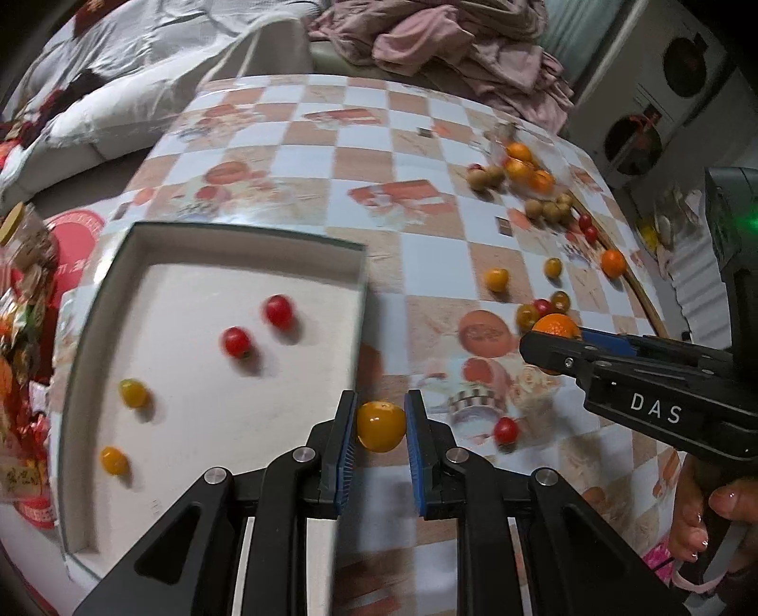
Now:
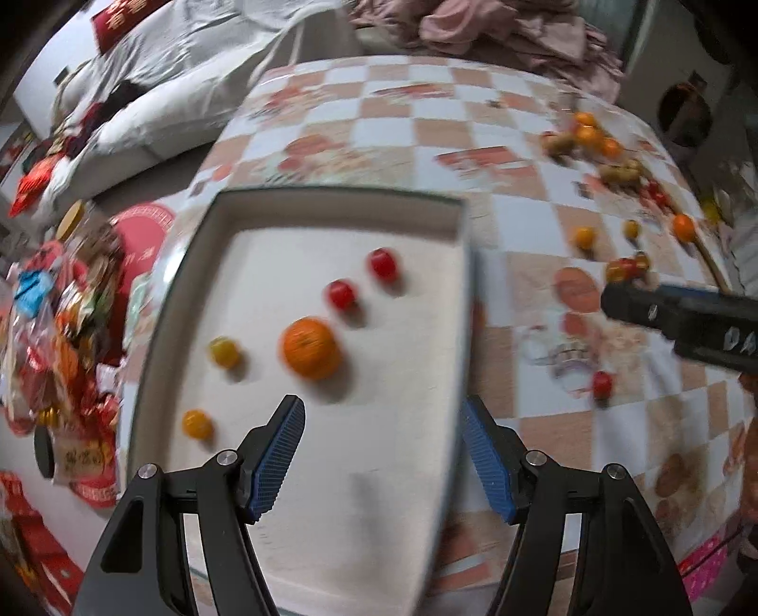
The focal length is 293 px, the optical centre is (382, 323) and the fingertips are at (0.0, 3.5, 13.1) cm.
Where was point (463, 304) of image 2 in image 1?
[353, 357]
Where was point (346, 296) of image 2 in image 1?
[240, 345]
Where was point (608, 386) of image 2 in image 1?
[514, 430]
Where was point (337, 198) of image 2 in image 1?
[240, 237]
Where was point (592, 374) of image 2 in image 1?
[496, 420]
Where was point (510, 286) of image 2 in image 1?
[411, 332]
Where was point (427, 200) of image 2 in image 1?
[326, 243]
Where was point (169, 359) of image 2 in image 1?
[87, 394]
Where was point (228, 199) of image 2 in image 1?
[143, 230]
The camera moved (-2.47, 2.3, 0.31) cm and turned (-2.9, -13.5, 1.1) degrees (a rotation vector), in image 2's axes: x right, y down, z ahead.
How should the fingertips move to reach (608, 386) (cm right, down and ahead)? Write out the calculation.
In image 1: (514, 430)
Lens distortion: large, but it has little effect on this depth
With the camera's turn undone = (514, 430) rotated by (2.9, 13.5, -1.1) degrees = (608, 425)
Disparity in y = 425 - 386 = 39 px
Pixels from centre = 425 - 323 = 102 px
Depth = (focal length × move down - pixels from centre × move ahead) / disparity = (293 × 2.3 - 102 × 0.31) / 39 = (673.9 - 31.62) / 39 = 642.28 / 39 = 16.5 cm
Right of the camera ≈ 16.7 cm
Down from the camera ≈ 4.6 cm
From the fingertips = (right, down, depth) - fingertips = (16.7, 4.6, 16.5) - (0.0, 3.5, 13.1) = (16.7, 1.1, 3.4) cm
Between the fingers? no
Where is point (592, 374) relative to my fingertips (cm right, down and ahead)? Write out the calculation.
In image 1: (496, 420)
Lens distortion: large, but it has little effect on this depth
With the camera's turn undone = (496, 420) rotated by (2.9, 13.5, -1.1) degrees = (585, 412)
Disparity in y = 412 - 374 = 38 px
Pixels from centre = 412 - 323 = 89 px
Depth = (focal length × move down - pixels from centre × move ahead) / disparity = (293 × 2.3 - 89 × 0.31) / 38 = (673.9 - 27.59) / 38 = 646.31 / 38 = 17.0 cm
Right of the camera ≈ 15.3 cm
Down from the camera ≈ 3.7 cm
From the fingertips = (right, down, depth) - fingertips = (15.3, 3.7, 17.0) - (0.0, 3.5, 13.1) = (15.3, 0.2, 3.9) cm
Between the fingers? no
